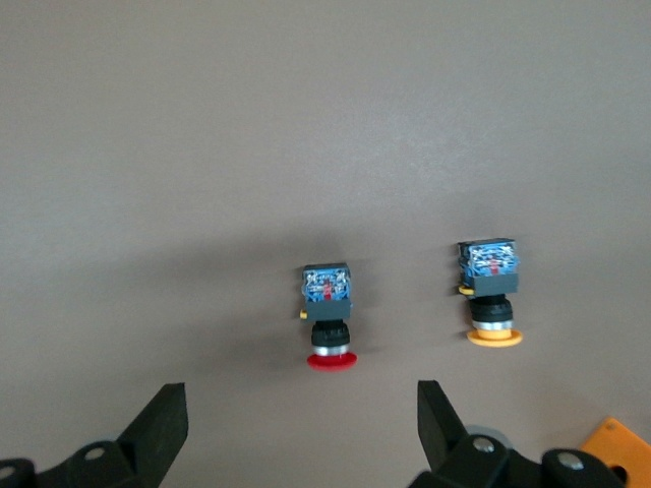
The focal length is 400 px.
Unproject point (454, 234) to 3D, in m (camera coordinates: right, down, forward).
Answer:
(0.099, -0.009, 0.310)

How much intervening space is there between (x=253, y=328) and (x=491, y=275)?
188 millimetres

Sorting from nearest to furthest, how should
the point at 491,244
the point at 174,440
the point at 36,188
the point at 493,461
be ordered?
the point at 493,461
the point at 174,440
the point at 491,244
the point at 36,188

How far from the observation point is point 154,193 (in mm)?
308

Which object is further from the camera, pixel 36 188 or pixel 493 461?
pixel 36 188

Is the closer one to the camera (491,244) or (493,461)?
(493,461)

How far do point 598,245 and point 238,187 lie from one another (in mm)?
288

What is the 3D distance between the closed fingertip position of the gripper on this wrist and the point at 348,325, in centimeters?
15.8

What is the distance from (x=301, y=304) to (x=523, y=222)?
18.7 centimetres

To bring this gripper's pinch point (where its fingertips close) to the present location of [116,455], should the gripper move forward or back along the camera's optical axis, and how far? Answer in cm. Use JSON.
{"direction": "back", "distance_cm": 6.2}

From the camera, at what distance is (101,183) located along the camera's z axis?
0.308 meters

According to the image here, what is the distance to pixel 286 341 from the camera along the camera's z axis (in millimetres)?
321

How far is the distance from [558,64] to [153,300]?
0.365 m

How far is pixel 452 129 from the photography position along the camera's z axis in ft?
0.984

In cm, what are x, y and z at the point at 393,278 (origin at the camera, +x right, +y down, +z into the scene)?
(5.2, 2.6, 31.4)

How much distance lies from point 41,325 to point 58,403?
2.66 inches

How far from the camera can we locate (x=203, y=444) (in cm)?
33.2

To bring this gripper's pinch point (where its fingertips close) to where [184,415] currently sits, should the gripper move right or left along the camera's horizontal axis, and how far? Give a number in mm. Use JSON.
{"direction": "left", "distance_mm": 44}

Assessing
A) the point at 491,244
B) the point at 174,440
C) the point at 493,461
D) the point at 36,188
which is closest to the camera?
the point at 493,461

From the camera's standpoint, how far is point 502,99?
297mm

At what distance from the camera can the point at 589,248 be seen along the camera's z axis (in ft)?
1.015

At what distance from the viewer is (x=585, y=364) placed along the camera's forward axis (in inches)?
12.60

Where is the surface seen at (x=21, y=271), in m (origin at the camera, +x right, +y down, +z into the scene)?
(-0.248, 0.021, 0.316)

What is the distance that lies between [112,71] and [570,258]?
1.263 feet

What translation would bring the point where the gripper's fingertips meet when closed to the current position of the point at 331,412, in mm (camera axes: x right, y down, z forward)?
(14, 79, 164)

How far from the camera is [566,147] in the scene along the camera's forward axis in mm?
301

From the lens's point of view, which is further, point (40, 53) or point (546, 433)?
point (546, 433)
